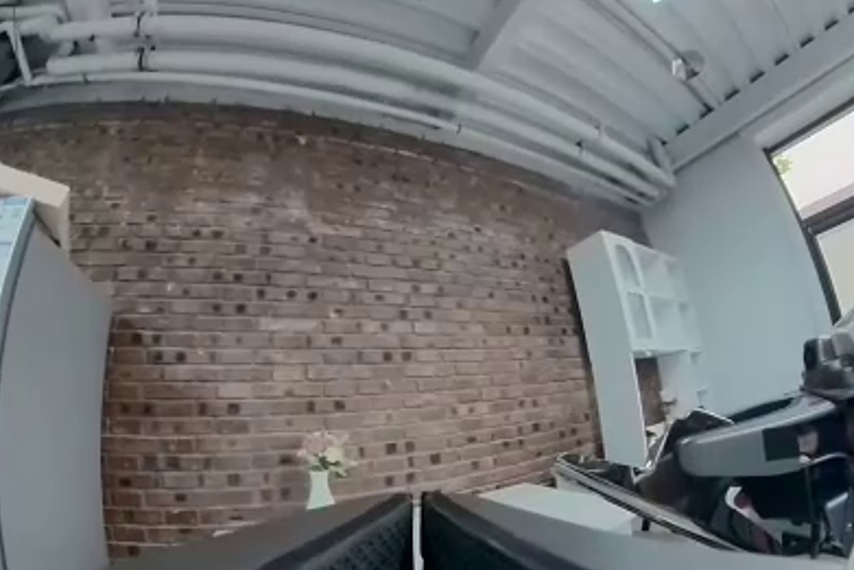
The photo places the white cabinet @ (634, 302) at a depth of 166.4 centimeters.
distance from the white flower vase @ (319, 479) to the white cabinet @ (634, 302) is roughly 179.5 centimeters
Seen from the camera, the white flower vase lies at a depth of 95.3 centimeters.
